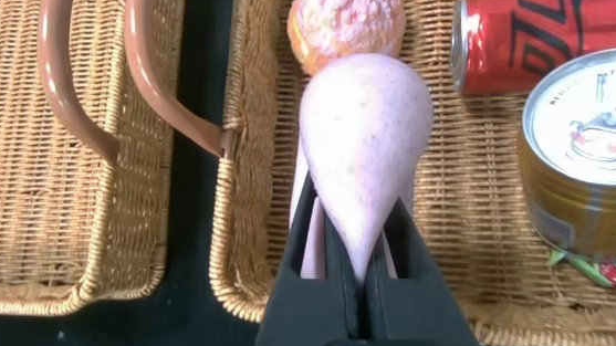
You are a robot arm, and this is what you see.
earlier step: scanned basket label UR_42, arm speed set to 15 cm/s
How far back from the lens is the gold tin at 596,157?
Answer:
around 12.7cm
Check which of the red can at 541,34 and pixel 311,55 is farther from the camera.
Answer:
pixel 311,55
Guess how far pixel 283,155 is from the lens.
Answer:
around 25.8cm
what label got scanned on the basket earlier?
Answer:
UR_42
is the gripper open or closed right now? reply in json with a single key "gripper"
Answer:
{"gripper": "closed"}
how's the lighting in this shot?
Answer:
it's bright enough to see everything, with some glare on the shiny surfaces.
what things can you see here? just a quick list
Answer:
wicker baskets, cans, pale teardrop-shaped item, pinkish round item
